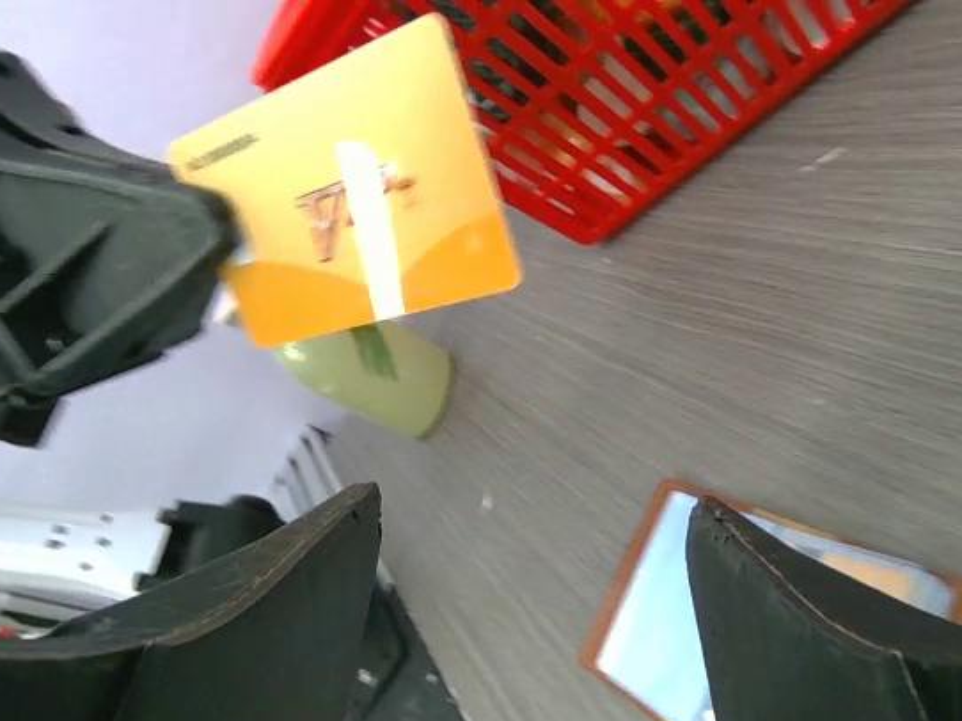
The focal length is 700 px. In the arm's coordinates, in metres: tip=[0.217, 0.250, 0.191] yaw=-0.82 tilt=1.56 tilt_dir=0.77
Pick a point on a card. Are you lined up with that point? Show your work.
Card: pixel (354, 196)
Going straight down, the gripper lands at: (890, 691)
Offset right in the image: about 0.002 m
Offset up in the image: about 0.056 m
Image right, in the arm's axes = (cos(yaw), sin(yaw)) = (cos(-0.82), sin(-0.82)) = (0.682, -0.731)
Image up, in the arm's axes = (-sin(yaw), cos(yaw)) = (0.731, 0.682)
Move = offset right * image right + offset up * image up = 0.002 * (0.682, -0.731) + 0.056 * (0.731, 0.682) = (0.042, 0.037) m
New position = tip + move = (0.217, 0.250) + (0.042, 0.037) = (0.259, 0.287) m
Distance to move = sqrt(0.042^2 + 0.037^2) = 0.056 m
Lined up (within 0.02 m)? 0.056 >= 0.02, so no
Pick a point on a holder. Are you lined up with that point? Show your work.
Holder: pixel (666, 121)
Going straight down, the gripper lands at: (890, 691)
Offset right in the image: about -0.008 m
Offset up in the image: about 0.321 m
Image right, in the arm's axes = (cos(yaw), sin(yaw)) = (cos(-0.82), sin(-0.82)) = (0.682, -0.731)
Image up, in the arm's axes = (-sin(yaw), cos(yaw)) = (0.731, 0.682)
Move = offset right * image right + offset up * image up = -0.008 * (0.682, -0.731) + 0.321 * (0.731, 0.682) = (0.229, 0.225) m
New position = tip + move = (0.217, 0.250) + (0.229, 0.225) = (0.446, 0.475) m
Distance to move = sqrt(0.229^2 + 0.225^2) = 0.321 m
Lined up (within 0.02 m)? 0.321 >= 0.02, so no
